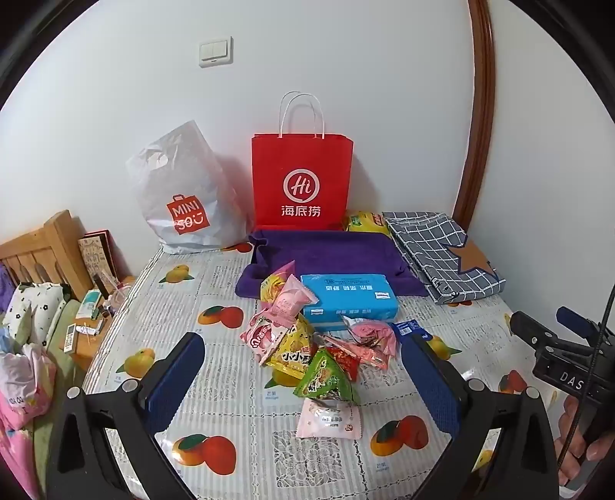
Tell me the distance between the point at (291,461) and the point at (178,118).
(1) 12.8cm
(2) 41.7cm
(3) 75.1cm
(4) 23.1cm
3
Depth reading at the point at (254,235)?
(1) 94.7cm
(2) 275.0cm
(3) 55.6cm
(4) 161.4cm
3
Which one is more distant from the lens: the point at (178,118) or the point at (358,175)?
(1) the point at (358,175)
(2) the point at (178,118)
1
